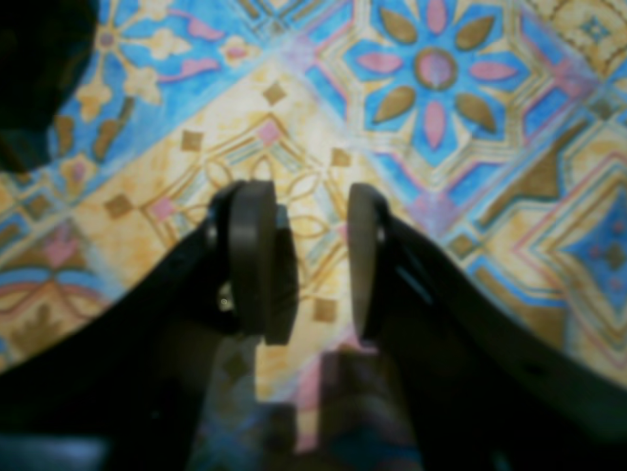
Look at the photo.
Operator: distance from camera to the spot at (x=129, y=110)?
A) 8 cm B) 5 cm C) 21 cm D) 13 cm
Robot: D) 13 cm
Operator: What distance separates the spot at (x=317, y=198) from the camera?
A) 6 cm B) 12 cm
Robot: B) 12 cm
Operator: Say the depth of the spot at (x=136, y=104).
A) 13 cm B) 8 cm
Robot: A) 13 cm
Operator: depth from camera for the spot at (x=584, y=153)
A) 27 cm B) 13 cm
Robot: B) 13 cm
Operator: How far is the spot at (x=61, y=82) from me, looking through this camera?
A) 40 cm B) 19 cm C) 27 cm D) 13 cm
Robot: D) 13 cm
